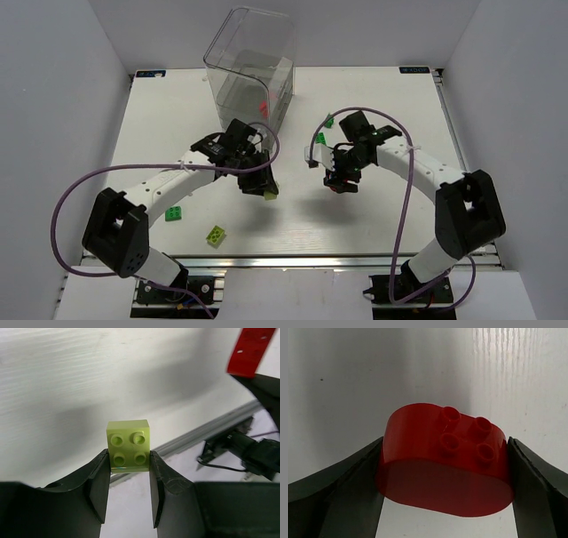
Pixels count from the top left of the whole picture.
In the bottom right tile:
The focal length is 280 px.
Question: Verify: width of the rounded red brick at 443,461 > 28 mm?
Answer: Yes.

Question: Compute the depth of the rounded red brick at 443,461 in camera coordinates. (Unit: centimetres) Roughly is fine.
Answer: It's about 11 cm away.

